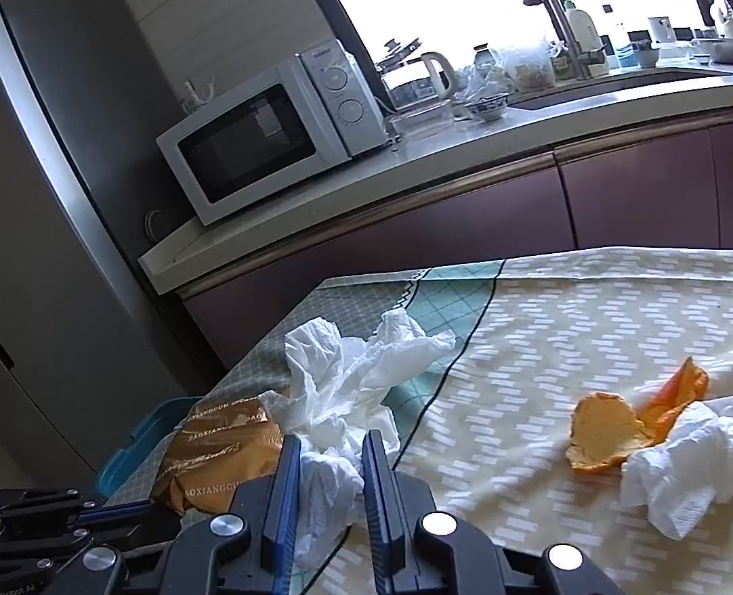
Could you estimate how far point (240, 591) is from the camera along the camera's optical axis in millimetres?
58

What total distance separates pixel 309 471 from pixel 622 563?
5.88 inches

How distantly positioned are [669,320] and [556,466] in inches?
5.87

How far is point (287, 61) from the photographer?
700 millimetres

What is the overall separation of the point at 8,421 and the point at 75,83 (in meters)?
0.989

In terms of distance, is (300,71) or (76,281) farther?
(300,71)

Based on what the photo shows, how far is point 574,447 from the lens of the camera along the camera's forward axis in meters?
0.188

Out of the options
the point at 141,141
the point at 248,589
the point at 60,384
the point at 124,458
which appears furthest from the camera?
the point at 141,141

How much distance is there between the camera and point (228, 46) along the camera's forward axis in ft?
3.324

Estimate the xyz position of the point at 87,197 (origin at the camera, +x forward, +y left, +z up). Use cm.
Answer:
(63.8, 51.3, 20.3)

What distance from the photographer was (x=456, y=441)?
0.788ft

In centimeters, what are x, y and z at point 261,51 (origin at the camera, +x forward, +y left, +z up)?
(102.4, 27.9, 72.0)

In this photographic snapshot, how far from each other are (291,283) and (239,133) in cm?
35.8

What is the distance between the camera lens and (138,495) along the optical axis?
299 millimetres

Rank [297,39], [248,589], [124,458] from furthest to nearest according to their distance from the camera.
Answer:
1. [297,39]
2. [124,458]
3. [248,589]

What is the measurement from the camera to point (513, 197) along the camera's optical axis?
24.66 inches

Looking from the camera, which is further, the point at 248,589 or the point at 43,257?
the point at 43,257

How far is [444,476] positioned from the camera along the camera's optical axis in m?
0.219

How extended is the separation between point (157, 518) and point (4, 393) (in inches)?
44.58

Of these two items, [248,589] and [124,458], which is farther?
[124,458]

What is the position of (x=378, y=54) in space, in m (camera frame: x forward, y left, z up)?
(1.073, -0.049, 0.714)

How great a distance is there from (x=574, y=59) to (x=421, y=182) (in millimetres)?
741

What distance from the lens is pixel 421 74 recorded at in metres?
0.982
